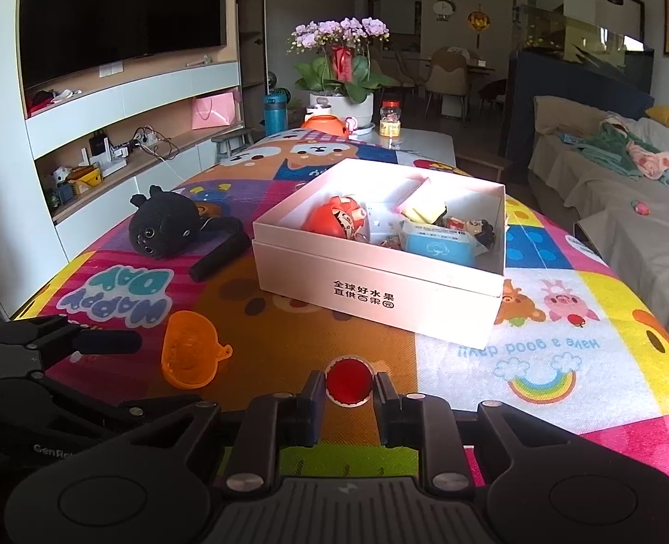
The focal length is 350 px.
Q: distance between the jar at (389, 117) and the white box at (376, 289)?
46.4 inches.

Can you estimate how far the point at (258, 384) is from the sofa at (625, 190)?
48.4 inches.

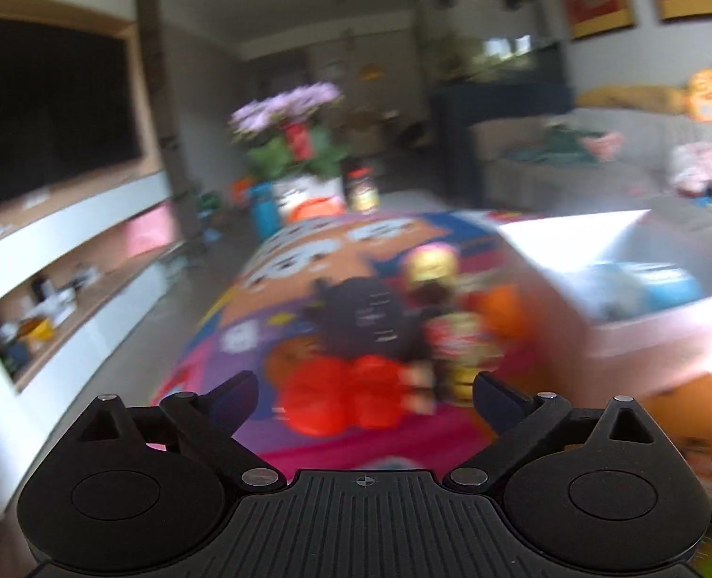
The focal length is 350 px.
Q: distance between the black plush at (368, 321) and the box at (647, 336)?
6.9 inches.

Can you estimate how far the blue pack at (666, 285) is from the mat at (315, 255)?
16.2 inches.

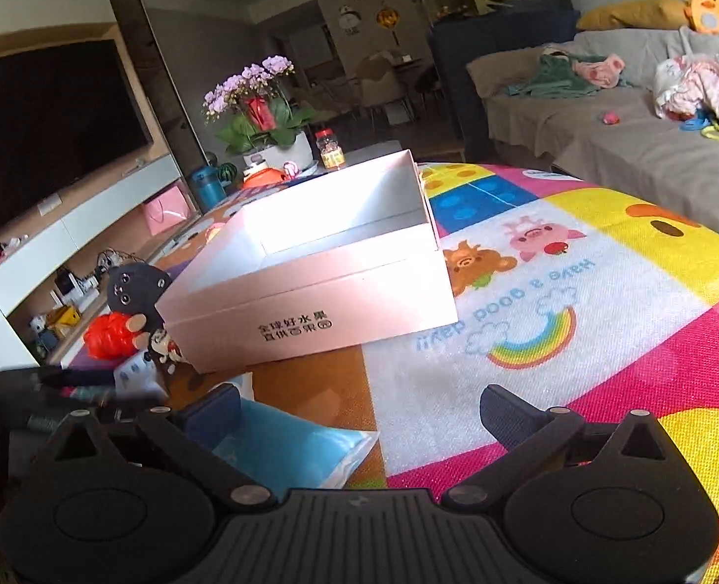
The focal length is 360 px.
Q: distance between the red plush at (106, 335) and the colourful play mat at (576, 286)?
16.2 inches.

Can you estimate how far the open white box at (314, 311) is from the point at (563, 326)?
5.7 inches.

